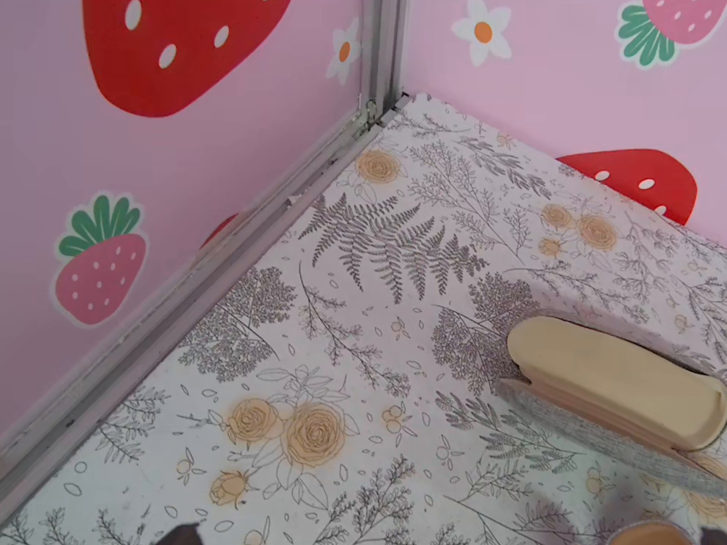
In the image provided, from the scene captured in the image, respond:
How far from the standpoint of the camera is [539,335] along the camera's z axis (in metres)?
0.330

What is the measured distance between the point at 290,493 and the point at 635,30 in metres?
0.424

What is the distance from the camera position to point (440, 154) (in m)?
0.471

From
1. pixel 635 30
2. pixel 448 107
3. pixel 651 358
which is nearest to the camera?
pixel 651 358

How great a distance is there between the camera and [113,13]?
29.3 cm

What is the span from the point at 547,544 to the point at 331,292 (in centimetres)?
22.0

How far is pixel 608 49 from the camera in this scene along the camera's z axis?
0.397 m

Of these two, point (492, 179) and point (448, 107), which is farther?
point (448, 107)

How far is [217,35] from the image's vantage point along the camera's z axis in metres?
0.356

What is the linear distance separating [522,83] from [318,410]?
0.341 m

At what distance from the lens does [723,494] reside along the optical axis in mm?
269

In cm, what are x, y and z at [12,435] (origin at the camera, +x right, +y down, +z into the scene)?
(-21.8, 9.8, 36.8)

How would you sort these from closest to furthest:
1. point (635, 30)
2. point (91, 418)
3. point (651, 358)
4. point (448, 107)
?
point (651, 358), point (91, 418), point (635, 30), point (448, 107)

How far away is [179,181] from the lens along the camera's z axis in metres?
0.388

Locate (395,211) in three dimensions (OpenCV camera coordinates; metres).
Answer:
(0.031, -0.050, 0.431)

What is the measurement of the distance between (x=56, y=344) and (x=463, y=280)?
0.280 meters

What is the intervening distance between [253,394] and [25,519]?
125mm

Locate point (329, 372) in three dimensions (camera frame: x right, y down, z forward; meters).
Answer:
(-0.020, 0.065, 0.351)

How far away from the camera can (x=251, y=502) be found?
1.012 feet

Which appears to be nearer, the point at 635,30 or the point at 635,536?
the point at 635,536

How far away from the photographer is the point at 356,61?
514 mm

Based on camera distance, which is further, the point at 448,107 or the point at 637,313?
the point at 448,107

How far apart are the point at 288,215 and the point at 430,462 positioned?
22.1cm
